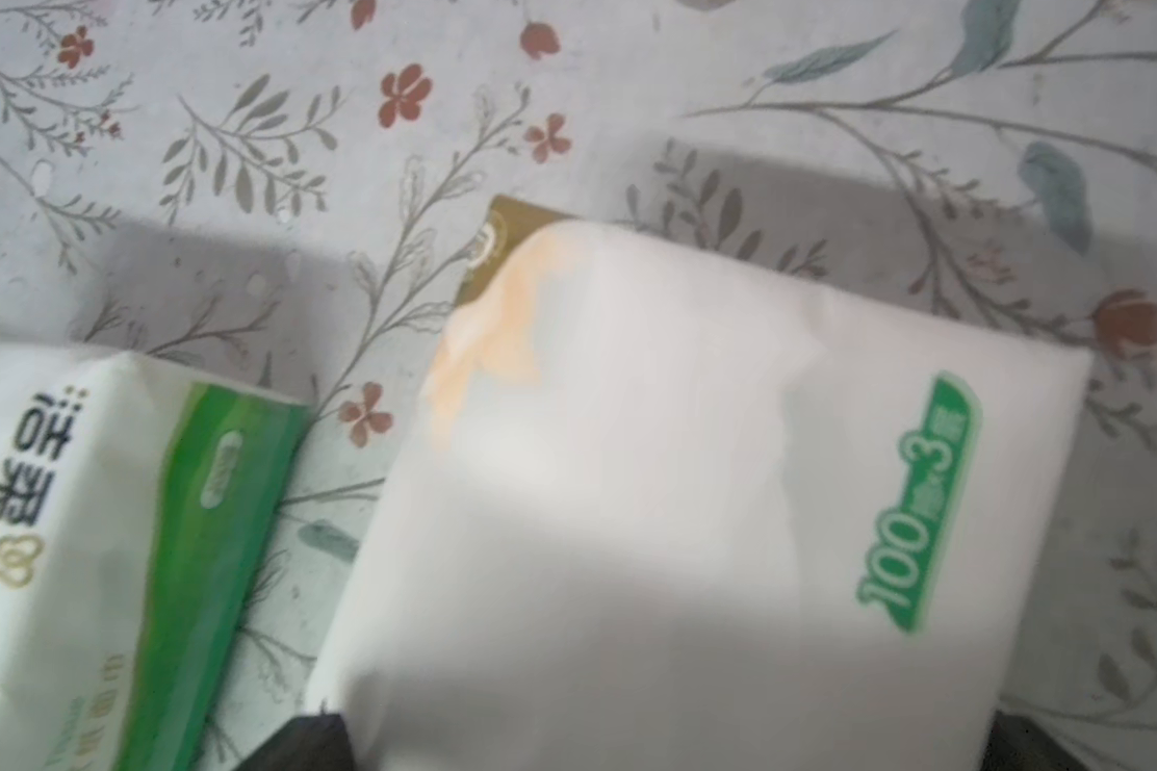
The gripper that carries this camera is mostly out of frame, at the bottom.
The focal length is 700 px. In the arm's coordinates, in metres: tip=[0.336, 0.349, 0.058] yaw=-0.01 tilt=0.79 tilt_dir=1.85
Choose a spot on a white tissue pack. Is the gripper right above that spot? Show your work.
White tissue pack: pixel (615, 538)
Where the gripper would land: (721, 709)
Offset right in the image: about -0.001 m
Offset up in the image: about 0.027 m
Image right, in the arm's axes = (cos(yaw), sin(yaw)) = (cos(-0.01), sin(-0.01)) = (1.000, -0.010)
Image up, in the arm's axes = (-sin(yaw), cos(yaw)) = (0.010, 1.000)
Move = offset right * image right + offset up * image up = -0.001 * (1.000, -0.010) + 0.027 * (0.010, 1.000) = (-0.001, 0.027) m
New position = tip + move = (0.336, 0.349) + (-0.001, 0.027) = (0.335, 0.376) m
Length of the move = sqrt((-0.001)^2 + 0.027^2) = 0.027 m
Lined up (within 0.02 m)? 0.027 >= 0.02, so no
